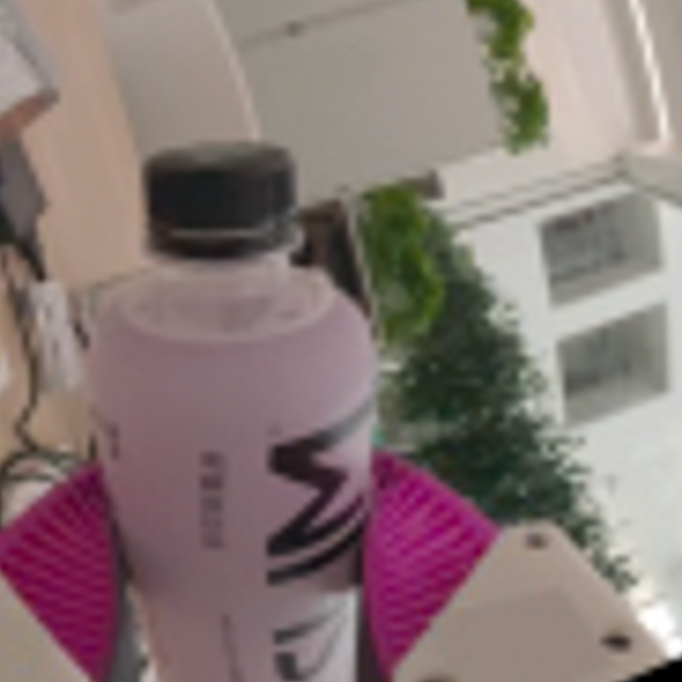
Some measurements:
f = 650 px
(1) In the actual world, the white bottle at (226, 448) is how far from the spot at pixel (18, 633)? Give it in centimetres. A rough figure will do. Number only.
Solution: 4
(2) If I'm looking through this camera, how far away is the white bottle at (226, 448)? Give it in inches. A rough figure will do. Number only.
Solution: 4
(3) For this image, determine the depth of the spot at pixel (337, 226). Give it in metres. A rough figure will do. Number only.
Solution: 3.11
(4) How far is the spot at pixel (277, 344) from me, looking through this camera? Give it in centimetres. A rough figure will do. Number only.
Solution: 10
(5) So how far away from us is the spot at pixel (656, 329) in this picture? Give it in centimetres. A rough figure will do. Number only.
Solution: 660
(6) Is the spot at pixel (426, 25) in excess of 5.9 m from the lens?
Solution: No.
